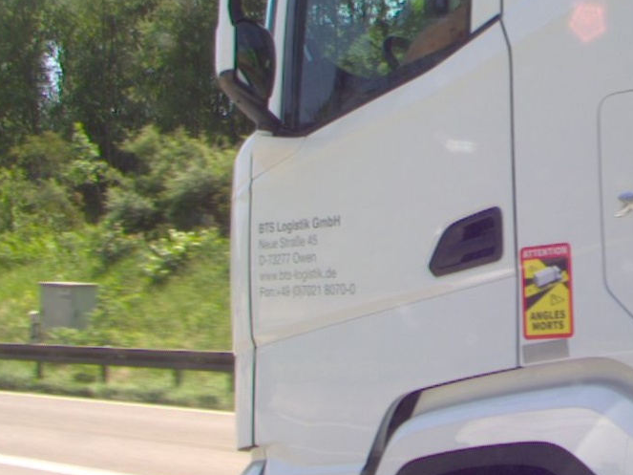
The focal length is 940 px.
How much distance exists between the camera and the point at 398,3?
2648 millimetres

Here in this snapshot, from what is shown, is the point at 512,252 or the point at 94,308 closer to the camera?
the point at 512,252

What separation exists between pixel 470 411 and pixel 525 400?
0.19m

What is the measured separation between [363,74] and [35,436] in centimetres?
938

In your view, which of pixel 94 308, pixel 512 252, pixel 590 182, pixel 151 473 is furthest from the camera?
pixel 94 308

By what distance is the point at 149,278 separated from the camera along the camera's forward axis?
77.6 feet

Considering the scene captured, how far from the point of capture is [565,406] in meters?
2.51

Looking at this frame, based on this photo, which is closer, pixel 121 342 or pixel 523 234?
pixel 523 234

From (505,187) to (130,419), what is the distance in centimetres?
1082

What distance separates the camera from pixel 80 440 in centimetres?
1091

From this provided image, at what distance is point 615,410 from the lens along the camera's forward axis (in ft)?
7.88

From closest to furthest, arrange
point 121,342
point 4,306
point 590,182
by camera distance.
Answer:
point 590,182, point 121,342, point 4,306

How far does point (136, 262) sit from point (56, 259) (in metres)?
4.42

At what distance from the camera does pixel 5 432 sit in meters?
11.8

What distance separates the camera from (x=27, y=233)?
35.0 m

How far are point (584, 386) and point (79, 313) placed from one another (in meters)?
20.7

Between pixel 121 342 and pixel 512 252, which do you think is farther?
pixel 121 342

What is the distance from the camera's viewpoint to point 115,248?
2559 cm

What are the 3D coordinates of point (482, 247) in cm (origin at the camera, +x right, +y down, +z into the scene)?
(48, 2, 269)

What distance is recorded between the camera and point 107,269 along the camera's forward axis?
84.2ft

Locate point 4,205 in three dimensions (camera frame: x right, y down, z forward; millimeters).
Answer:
(-11035, -1029, 38534)

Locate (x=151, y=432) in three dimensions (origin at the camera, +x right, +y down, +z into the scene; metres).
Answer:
(-1.81, 2.17, 11.43)

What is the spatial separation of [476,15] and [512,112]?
0.27 m
